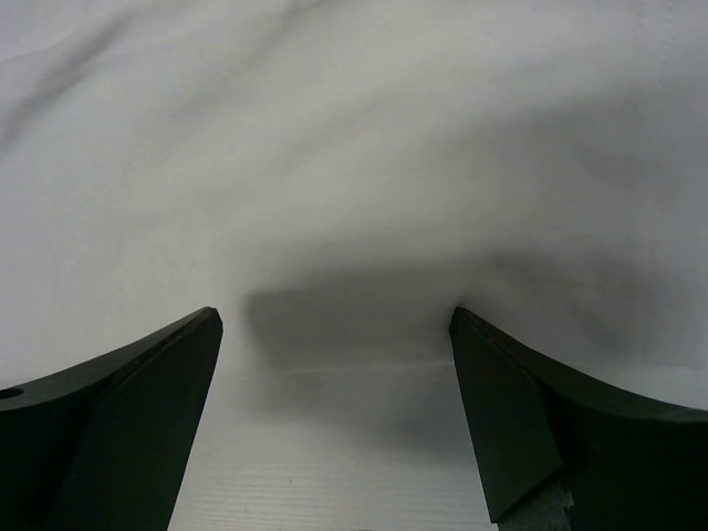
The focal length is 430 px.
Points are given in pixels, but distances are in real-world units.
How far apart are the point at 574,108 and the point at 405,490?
0.156m

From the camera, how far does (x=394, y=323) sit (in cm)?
15.6

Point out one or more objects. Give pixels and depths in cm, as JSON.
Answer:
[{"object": "cloth", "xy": [354, 134], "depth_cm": 13.6}]

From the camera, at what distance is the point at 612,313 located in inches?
5.34

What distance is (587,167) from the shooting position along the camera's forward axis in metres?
0.123

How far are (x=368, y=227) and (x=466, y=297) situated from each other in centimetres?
4.0

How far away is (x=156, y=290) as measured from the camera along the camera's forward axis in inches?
6.97

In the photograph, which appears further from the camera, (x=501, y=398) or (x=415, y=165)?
(x=415, y=165)

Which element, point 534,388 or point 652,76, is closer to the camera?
point 534,388

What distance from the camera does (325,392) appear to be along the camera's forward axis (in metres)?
0.174

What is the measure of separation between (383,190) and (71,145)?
12.1 cm

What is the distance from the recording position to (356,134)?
0.136 m

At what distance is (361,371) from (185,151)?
0.337 feet

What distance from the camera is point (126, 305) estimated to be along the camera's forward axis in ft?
0.604

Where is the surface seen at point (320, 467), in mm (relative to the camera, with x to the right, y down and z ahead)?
(-15, 86, 189)

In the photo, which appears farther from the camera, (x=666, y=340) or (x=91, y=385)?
(x=666, y=340)

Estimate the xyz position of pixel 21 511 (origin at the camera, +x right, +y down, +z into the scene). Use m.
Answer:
(-0.051, 0.036, 0.065)

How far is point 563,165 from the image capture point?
0.409 feet
